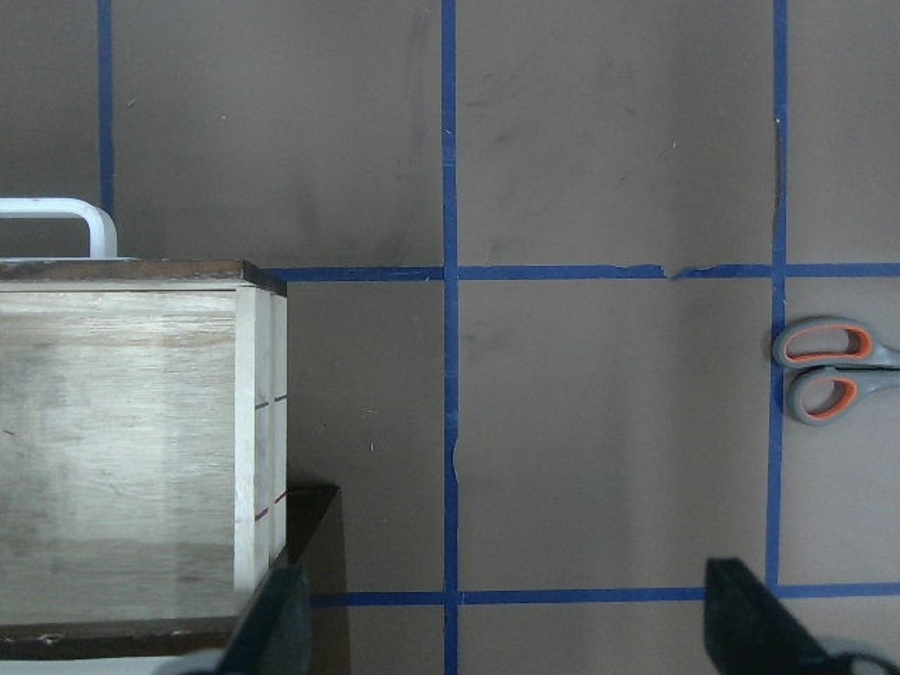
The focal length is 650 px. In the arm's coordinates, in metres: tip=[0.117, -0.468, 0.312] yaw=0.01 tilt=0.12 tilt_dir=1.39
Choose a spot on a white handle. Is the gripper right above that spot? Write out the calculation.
White handle: pixel (33, 207)
Going straight down, the gripper lands at: (464, 424)
Error right in the image ≈ -0.210 m
Error up in the image ≈ 0.126 m
Image right, in the arm's axes = (cos(yaw), sin(yaw)) = (cos(0.01), sin(0.01)) = (1.000, 0.010)
Image up, in the arm's axes = (-sin(yaw), cos(yaw)) = (-0.010, 1.000)
Move = error right * image right + error up * image up = -0.210 * (1.000, 0.010) + 0.126 * (-0.010, 1.000) = (-0.211, 0.124) m
Goal = tip + move = (0.117, -0.468) + (-0.211, 0.124) = (-0.094, -0.344) m
Length of the move = sqrt((-0.211)^2 + 0.124^2) = 0.245 m
Lined up (within 0.02 m)? 0.245 >= 0.02, so no
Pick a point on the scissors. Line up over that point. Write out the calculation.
Scissors: pixel (858, 371)
Going straight down, the gripper lands at: (464, 424)
Error right in the image ≈ 0.285 m
Error up in the image ≈ 0.032 m
Image right, in the arm's axes = (cos(yaw), sin(yaw)) = (cos(0.01), sin(0.01)) = (1.000, 0.010)
Image up, in the arm's axes = (-sin(yaw), cos(yaw)) = (-0.010, 1.000)
Move = error right * image right + error up * image up = 0.285 * (1.000, 0.010) + 0.032 * (-0.010, 1.000) = (0.285, 0.035) m
Goal = tip + move = (0.117, -0.468) + (0.285, 0.035) = (0.402, -0.433) m
Length of the move = sqrt(0.285^2 + 0.035^2) = 0.287 m
Lined up already (within 0.02 m)? 0.287 >= 0.02, so no
